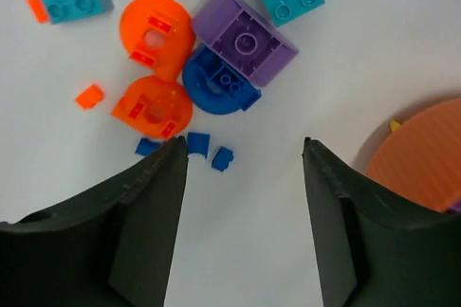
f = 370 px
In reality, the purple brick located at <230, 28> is 3.4 cm wide.
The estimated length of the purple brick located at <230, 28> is 5.9 cm.
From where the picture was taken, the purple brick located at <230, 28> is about 21.5 cm away.
